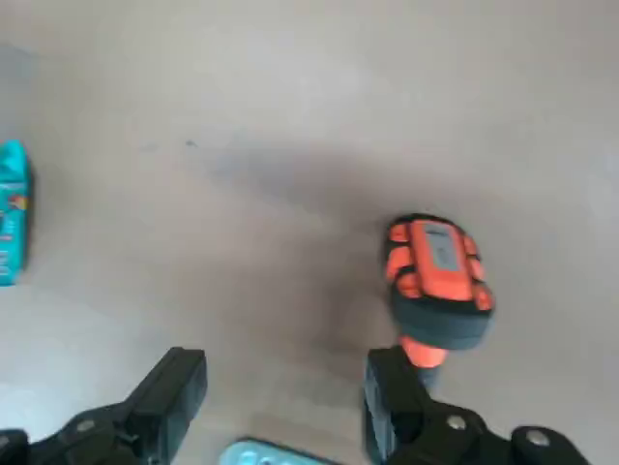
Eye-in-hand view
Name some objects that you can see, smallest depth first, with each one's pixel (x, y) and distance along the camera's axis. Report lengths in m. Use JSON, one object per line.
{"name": "orange and black screwdriver", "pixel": [441, 301], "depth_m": 0.238}
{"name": "light blue plastic object", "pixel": [14, 182], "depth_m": 0.302}

